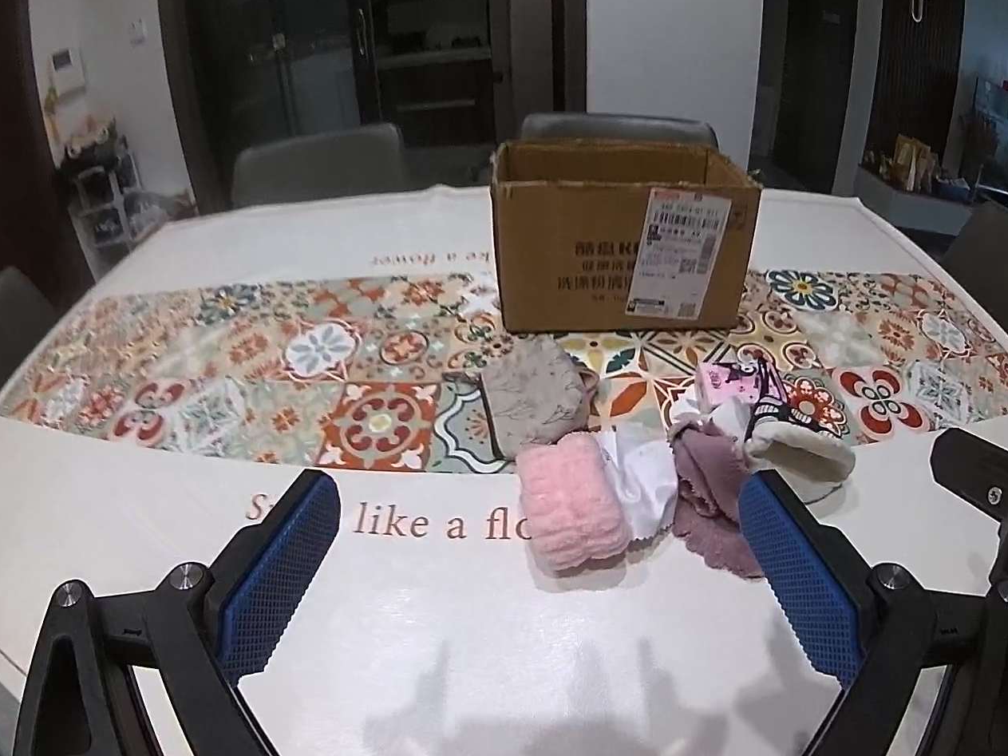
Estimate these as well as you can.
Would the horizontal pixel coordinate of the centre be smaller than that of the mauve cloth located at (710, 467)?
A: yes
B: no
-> A
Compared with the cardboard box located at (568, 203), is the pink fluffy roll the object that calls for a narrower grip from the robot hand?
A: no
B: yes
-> B
